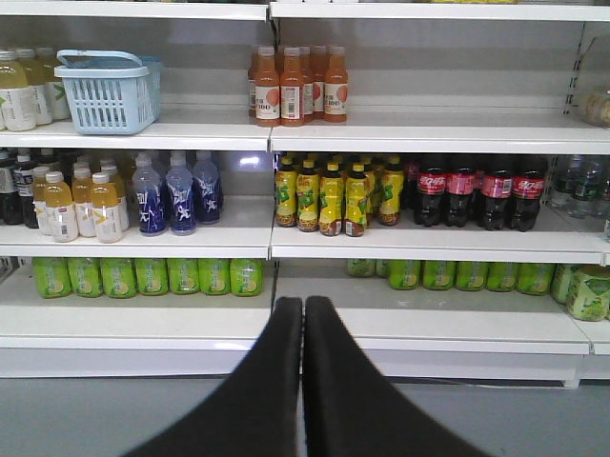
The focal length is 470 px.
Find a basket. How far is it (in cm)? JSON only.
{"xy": [106, 92], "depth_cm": 108.9}
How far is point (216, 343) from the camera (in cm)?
131.4
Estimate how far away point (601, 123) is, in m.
1.29
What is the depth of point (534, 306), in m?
1.46
